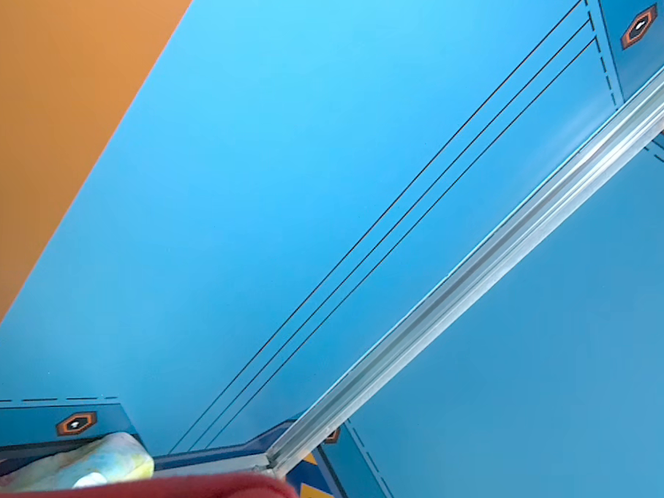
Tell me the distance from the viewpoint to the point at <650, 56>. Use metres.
0.645
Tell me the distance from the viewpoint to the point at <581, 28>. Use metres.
0.529
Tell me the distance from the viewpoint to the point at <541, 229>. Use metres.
0.743
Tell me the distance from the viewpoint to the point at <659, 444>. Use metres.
0.622
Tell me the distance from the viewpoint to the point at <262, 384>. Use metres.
0.710
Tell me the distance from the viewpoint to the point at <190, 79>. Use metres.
0.323
